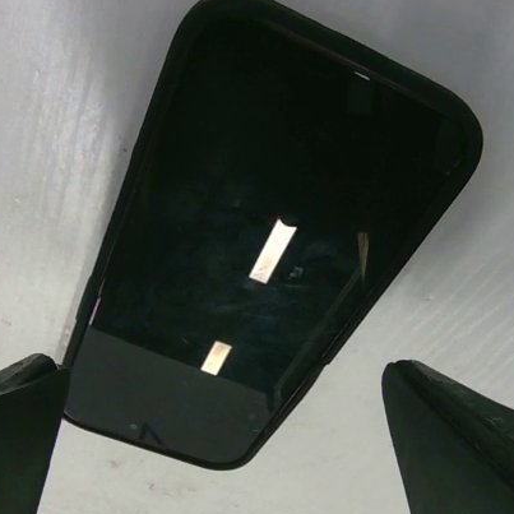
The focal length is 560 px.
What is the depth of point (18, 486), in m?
0.114
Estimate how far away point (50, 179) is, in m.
0.154
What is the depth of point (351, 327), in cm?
16.7
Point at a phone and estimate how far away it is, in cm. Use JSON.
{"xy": [306, 153], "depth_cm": 13.3}
